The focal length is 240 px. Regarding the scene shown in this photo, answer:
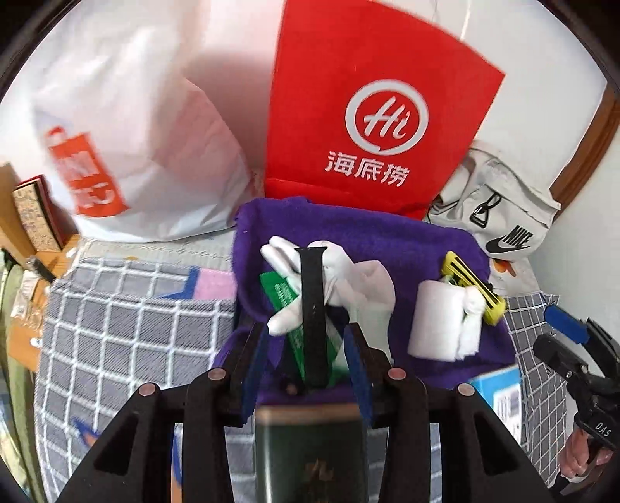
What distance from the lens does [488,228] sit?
0.959 feet

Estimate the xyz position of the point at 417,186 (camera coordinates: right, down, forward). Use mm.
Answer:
(138, -102, 260)

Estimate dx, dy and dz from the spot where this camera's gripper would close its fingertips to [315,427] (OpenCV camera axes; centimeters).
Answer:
(0.6, 7.0, 0.2)

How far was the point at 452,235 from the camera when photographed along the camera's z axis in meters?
0.306

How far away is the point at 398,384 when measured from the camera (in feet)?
0.232

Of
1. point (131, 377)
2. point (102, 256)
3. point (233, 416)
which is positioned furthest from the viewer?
point (102, 256)

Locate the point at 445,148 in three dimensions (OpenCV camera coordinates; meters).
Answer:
(0.157, -0.136, 0.210)

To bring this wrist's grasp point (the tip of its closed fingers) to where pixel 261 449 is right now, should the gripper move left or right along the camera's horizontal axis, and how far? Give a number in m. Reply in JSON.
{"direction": "left", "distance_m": 0.029}

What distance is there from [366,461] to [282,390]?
0.286ft

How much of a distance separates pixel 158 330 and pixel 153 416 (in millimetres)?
176

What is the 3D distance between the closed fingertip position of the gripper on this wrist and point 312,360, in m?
0.080

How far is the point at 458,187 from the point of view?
0.286 metres

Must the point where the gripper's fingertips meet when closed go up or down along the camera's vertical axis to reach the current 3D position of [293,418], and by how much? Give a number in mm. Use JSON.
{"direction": "down", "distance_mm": 63}

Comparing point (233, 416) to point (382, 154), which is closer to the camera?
point (233, 416)

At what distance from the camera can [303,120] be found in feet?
0.645

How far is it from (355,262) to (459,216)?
194 millimetres

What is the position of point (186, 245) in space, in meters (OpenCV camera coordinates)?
(-0.139, -0.027, 0.251)

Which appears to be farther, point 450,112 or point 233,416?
point 450,112

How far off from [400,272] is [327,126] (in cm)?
19.3

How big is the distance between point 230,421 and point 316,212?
0.784ft

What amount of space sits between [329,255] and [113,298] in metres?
0.241

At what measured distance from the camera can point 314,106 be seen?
18.3cm

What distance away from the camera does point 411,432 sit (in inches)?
1.97

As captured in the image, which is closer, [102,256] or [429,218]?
[102,256]

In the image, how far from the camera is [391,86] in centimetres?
15.8

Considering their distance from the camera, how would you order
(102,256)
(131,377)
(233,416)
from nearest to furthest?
(233,416) → (131,377) → (102,256)

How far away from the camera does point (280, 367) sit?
196 mm
